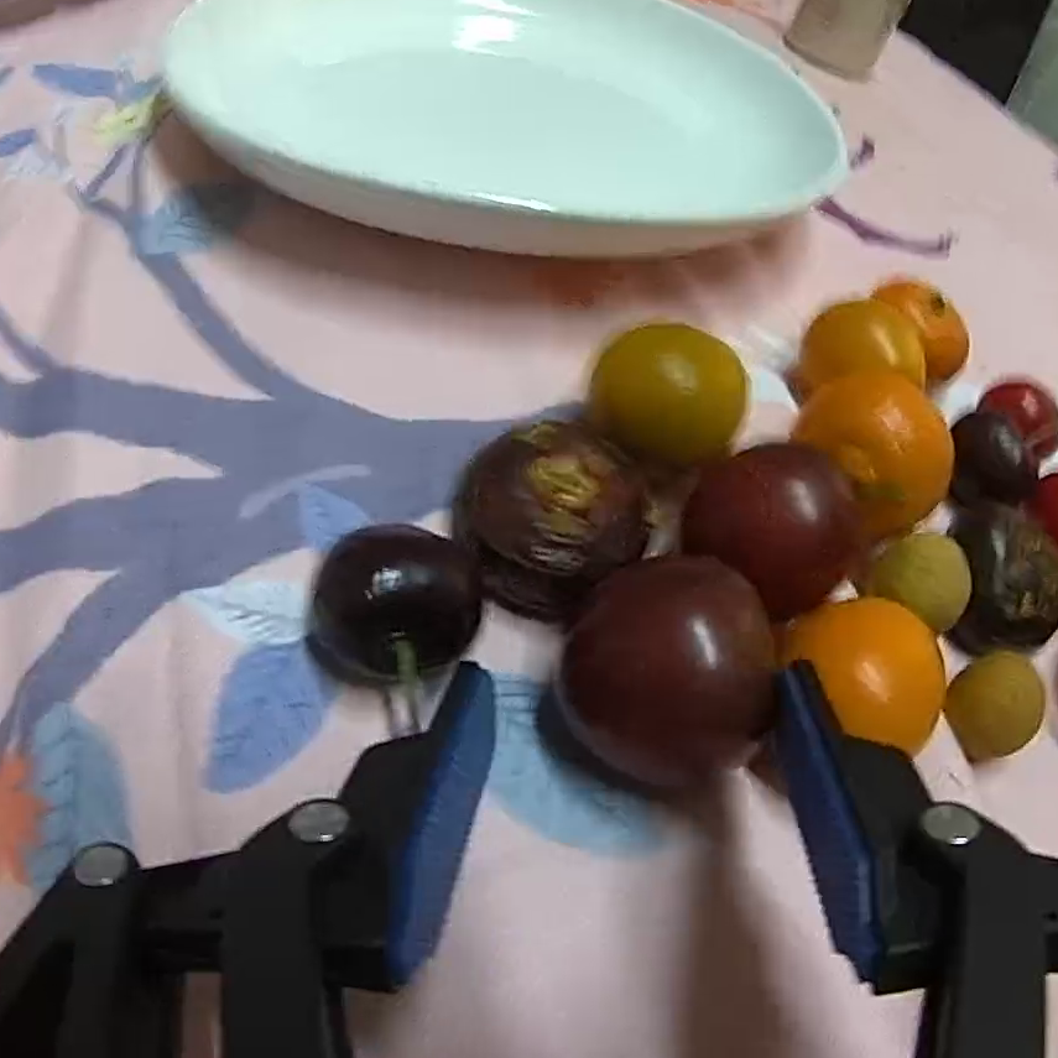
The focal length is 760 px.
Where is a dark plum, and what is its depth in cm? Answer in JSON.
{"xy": [667, 684], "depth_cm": 11.2}
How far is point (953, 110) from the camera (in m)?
0.46
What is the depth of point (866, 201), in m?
0.31
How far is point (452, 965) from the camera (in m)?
0.10
